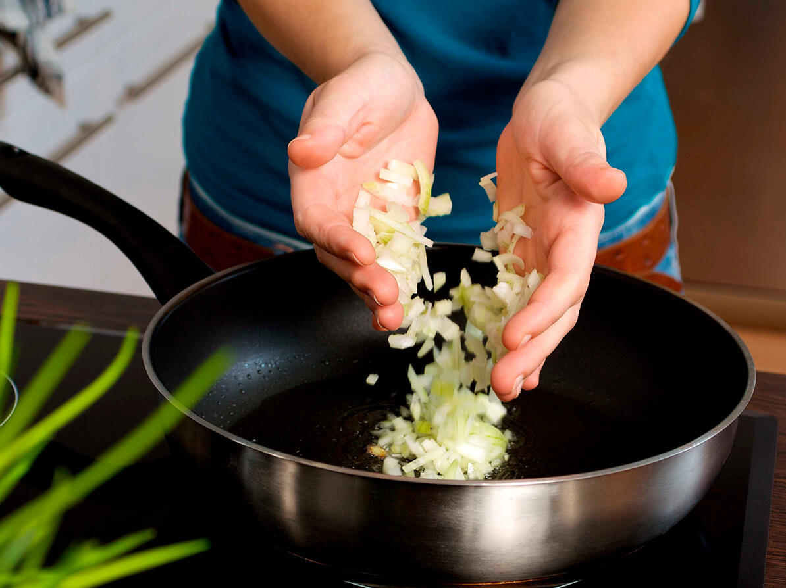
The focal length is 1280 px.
Is the spot at (358, 422) or is the brown leather belt at (613, 255) the farther one from the camera?
Answer:
brown leather belt at (613, 255)
If I drew a straight line from the spot at (563, 109) to the brown leather belt at (613, 255), how long would it be, in cm? Round it. Digits only.
Answer:
23
Between the spot at (563, 109) and the spot at (312, 279), how much farther out is the latter, in cm? Round it. Digits only.
Answer:
11
Judge whether the spot at (632, 6) lies more than 170 centimeters away from the camera.
Answer:
no
